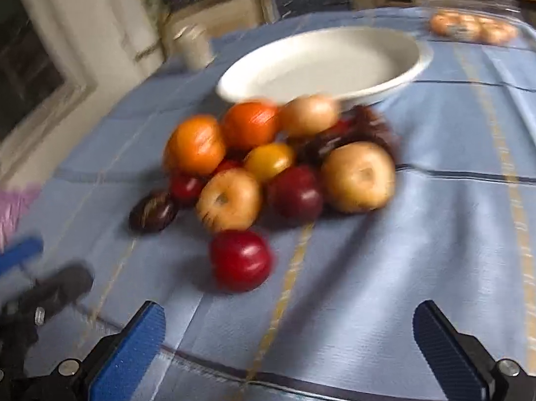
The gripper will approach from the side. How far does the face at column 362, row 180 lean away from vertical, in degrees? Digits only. 52
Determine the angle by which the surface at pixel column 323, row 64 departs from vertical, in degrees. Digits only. 88
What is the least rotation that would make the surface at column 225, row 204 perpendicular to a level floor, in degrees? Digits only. 56
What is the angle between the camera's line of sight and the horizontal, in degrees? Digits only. 42
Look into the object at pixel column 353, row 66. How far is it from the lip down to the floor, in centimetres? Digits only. 3.3
